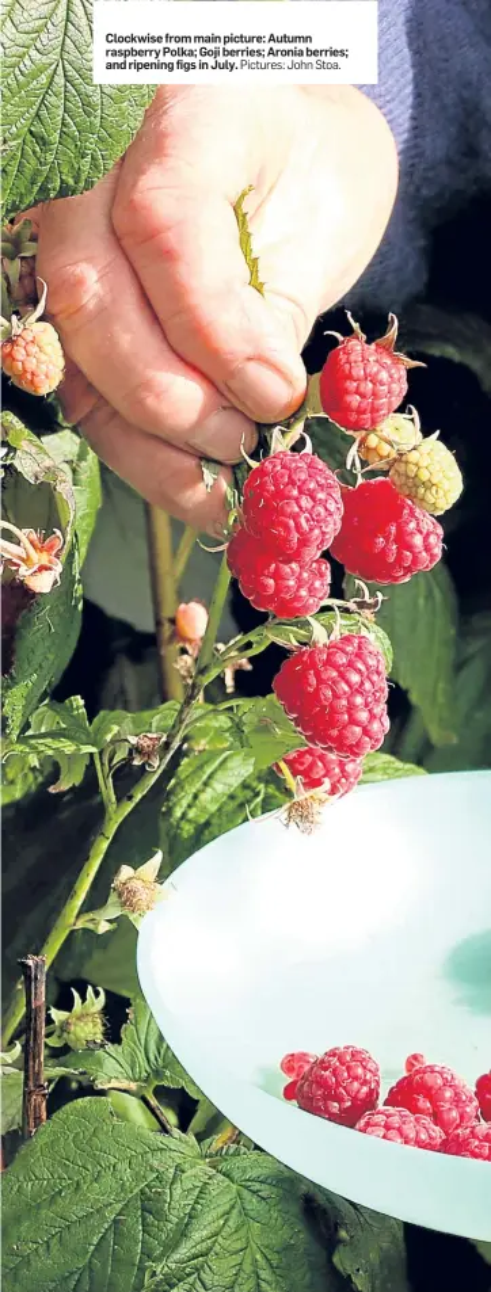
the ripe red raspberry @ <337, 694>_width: 0.9 inches
